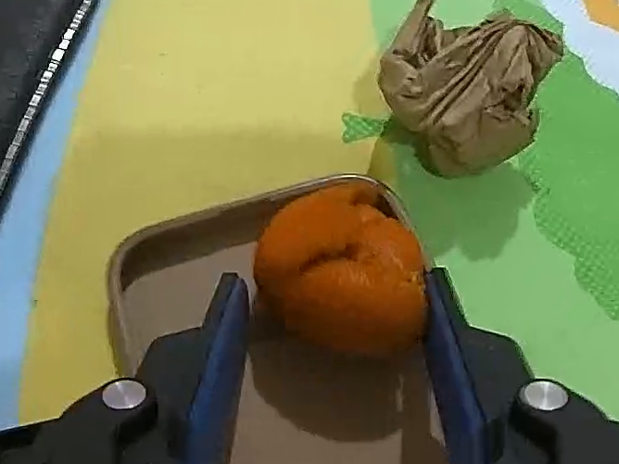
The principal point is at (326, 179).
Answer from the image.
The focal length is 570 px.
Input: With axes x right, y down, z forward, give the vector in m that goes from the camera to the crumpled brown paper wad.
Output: (0.034, -0.015, 0.142)
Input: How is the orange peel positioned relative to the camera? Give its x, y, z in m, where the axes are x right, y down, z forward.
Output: (0.002, 0.020, 0.111)
